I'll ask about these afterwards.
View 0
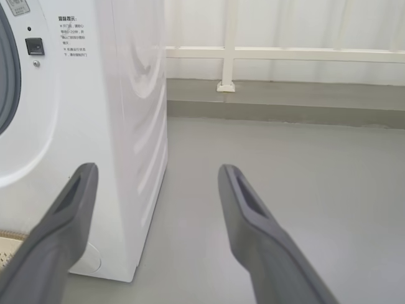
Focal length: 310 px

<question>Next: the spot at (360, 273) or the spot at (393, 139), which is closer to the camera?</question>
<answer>spot at (360, 273)</answer>
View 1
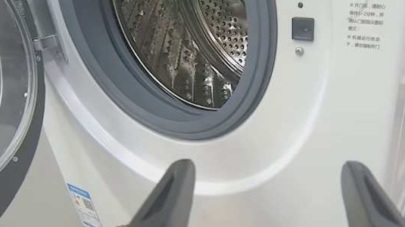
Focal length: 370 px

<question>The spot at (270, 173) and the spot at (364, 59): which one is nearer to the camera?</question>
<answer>spot at (364, 59)</answer>
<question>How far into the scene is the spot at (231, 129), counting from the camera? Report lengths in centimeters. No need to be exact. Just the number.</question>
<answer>48</answer>
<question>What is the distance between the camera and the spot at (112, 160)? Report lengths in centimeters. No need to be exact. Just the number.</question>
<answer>63</answer>
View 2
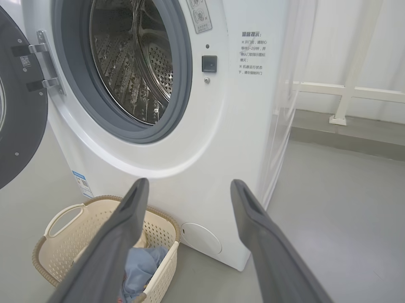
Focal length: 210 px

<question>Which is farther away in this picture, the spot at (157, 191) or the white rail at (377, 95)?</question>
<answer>white rail at (377, 95)</answer>
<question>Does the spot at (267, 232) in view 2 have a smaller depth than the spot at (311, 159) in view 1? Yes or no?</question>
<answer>yes</answer>
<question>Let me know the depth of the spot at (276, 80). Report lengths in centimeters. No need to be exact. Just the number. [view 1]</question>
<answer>40</answer>
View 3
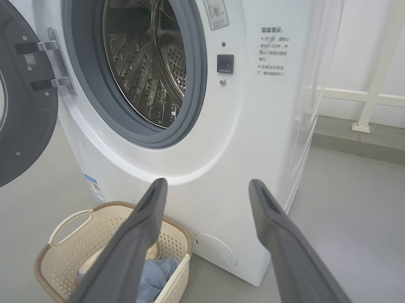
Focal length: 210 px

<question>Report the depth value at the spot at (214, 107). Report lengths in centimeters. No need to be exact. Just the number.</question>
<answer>31</answer>
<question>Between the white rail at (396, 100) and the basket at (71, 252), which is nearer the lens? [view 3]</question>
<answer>basket</answer>
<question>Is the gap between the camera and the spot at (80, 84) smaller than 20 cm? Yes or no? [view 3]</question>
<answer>no</answer>
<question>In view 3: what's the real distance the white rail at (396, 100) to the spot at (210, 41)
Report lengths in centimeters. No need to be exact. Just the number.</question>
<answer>103</answer>
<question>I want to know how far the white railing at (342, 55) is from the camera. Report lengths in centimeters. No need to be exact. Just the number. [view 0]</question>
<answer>125</answer>
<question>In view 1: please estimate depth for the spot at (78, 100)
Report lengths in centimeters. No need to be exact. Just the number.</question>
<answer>64</answer>
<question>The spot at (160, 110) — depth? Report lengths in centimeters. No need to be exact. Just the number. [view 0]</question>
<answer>74</answer>
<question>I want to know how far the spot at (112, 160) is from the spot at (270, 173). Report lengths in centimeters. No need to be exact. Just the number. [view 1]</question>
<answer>30</answer>
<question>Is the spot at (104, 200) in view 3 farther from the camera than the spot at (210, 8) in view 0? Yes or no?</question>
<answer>no</answer>
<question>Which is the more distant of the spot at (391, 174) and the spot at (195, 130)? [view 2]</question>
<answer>spot at (391, 174)</answer>
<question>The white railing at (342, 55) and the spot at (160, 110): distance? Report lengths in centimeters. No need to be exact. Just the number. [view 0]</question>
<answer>84</answer>
